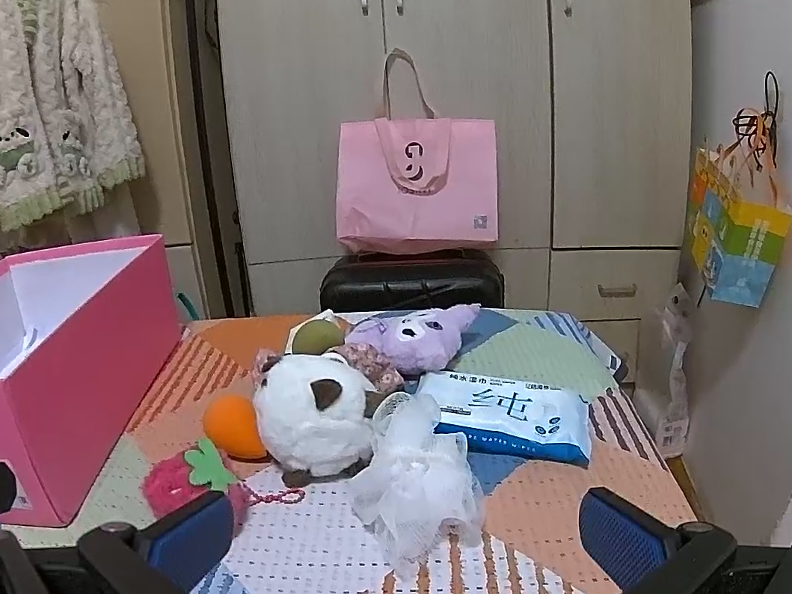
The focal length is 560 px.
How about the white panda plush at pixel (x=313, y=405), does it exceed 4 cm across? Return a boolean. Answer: true
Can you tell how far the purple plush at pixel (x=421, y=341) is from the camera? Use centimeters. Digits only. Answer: 42.8
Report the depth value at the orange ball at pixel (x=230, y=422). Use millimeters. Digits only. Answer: 352
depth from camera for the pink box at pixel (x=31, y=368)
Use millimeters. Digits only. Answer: 272
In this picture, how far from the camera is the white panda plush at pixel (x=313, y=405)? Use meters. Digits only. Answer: 0.318
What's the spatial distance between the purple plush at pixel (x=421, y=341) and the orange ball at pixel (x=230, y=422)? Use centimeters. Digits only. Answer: 15.8
